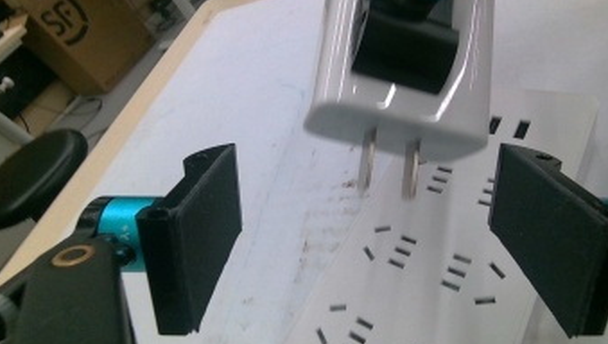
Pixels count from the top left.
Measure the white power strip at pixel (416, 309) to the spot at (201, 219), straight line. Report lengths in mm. Around 109 mm.
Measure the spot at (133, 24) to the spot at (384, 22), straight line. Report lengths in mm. Around 2779 mm.
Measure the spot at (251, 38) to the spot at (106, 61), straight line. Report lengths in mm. Around 2250 mm.
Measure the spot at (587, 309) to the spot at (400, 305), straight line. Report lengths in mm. Around 95 mm.
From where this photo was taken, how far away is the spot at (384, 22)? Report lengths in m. Around 0.10 m.
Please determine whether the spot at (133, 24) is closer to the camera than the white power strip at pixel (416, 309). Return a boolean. False
